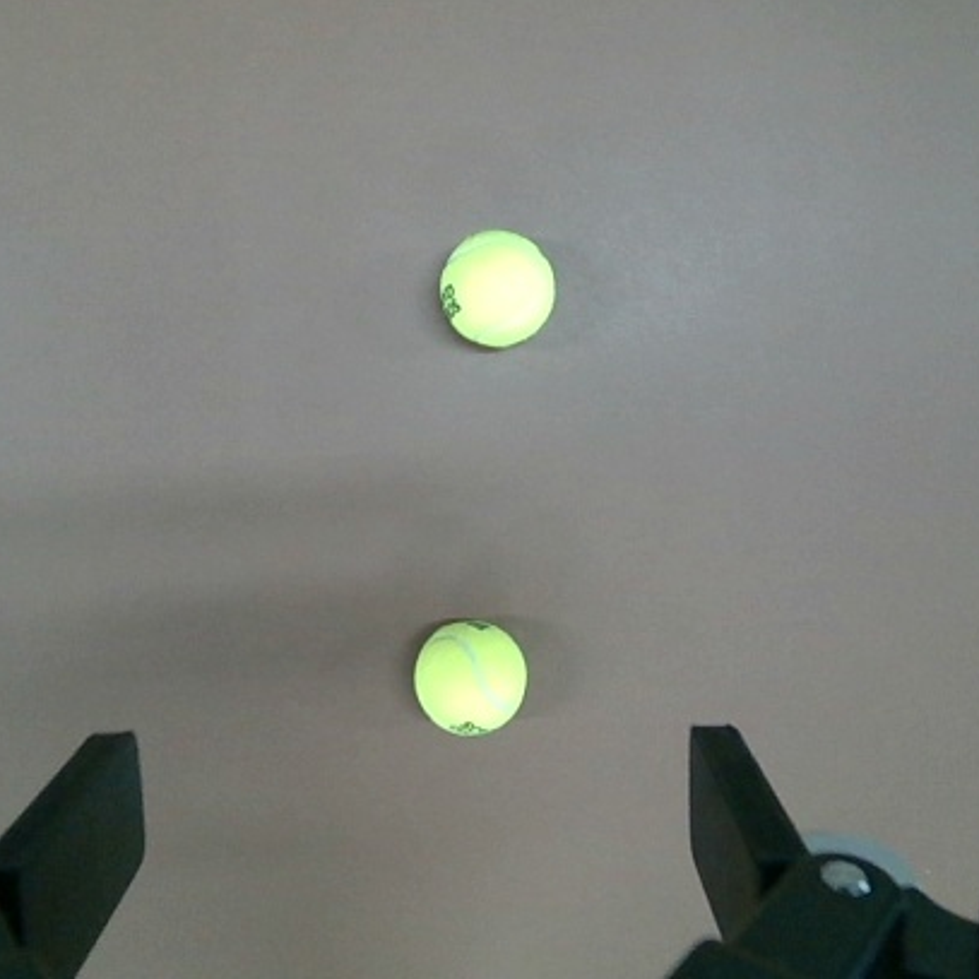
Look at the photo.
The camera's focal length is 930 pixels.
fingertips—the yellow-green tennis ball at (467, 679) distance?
0.386 m

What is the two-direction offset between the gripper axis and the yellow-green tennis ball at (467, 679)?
right: 0.009 m, down: 0.141 m

